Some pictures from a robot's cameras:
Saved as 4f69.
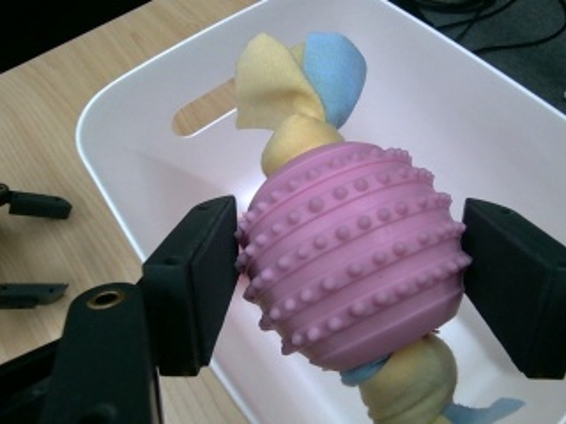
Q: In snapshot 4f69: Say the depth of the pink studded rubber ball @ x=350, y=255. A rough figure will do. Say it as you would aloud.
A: Three inches.
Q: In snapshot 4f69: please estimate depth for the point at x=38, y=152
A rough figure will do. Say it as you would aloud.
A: Fifteen inches.
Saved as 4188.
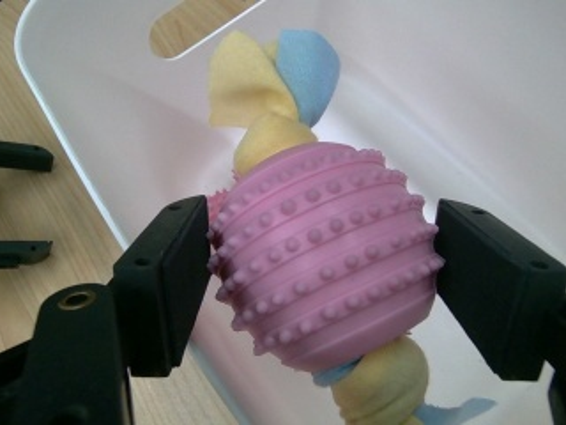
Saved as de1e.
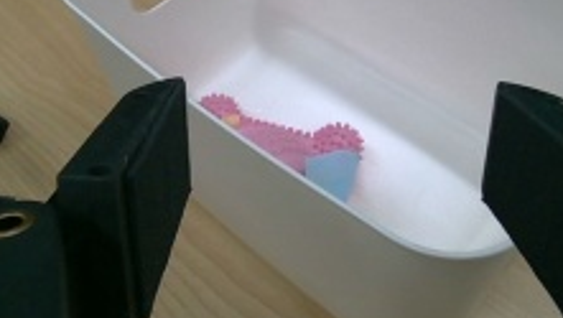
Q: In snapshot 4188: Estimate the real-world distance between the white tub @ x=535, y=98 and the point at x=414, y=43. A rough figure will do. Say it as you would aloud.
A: Three inches.
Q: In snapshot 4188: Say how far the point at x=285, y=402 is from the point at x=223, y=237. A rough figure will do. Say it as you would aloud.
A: Six inches.
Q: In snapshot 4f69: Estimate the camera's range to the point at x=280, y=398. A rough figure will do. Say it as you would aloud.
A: Nine inches.
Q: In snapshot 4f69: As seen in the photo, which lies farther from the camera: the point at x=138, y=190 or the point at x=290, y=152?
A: The point at x=138, y=190.
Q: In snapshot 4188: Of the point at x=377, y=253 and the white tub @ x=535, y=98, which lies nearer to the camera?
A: The point at x=377, y=253.
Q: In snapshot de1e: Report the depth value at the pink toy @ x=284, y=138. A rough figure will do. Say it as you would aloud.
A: Fourteen inches.
